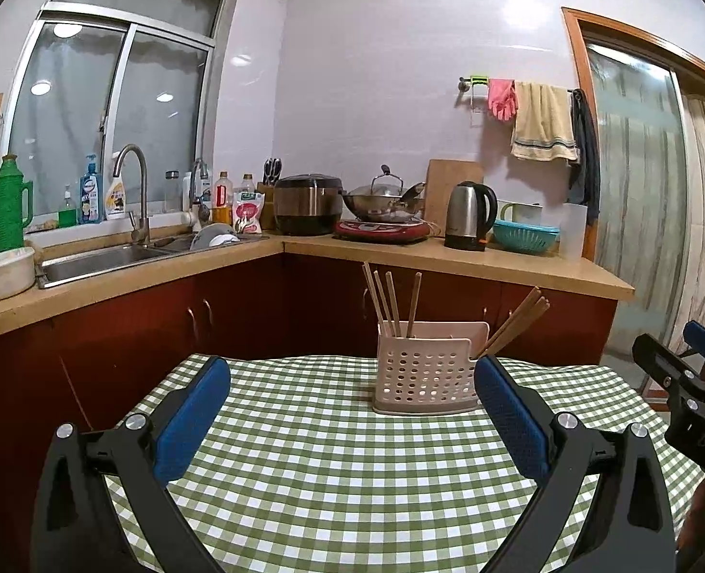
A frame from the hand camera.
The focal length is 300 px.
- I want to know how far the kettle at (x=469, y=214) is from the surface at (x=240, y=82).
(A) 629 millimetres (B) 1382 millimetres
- (B) 1382 millimetres
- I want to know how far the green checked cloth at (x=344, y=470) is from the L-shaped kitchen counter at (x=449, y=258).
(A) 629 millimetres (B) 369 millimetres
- (A) 629 millimetres
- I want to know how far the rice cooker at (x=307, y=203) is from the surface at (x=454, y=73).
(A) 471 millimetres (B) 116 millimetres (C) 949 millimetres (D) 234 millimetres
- (C) 949 millimetres
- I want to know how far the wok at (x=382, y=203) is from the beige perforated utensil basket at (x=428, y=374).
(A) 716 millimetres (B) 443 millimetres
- (A) 716 millimetres
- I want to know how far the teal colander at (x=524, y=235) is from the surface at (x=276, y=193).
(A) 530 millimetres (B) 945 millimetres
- (B) 945 millimetres
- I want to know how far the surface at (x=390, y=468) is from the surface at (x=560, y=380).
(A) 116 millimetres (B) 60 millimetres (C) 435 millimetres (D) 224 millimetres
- (C) 435 millimetres
